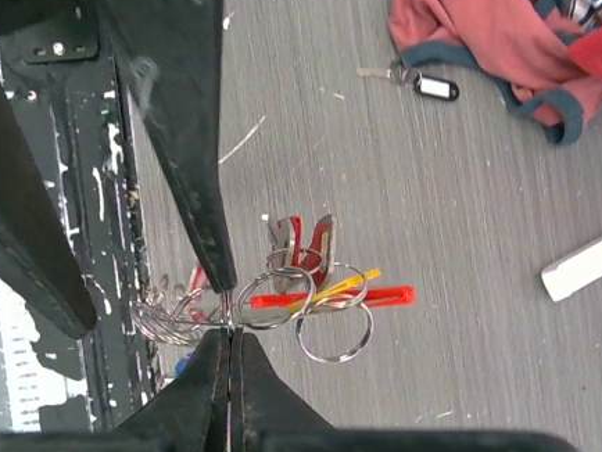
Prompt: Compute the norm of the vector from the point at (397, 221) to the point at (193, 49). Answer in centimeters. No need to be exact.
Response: About 46 centimeters

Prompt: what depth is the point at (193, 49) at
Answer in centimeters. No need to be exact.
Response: About 9 centimeters

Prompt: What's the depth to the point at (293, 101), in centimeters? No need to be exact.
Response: About 53 centimeters

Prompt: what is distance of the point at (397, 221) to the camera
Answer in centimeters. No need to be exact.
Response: About 54 centimeters

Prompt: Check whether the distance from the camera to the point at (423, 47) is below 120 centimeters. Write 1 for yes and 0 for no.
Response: 1

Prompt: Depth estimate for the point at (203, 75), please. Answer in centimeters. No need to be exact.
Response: About 10 centimeters

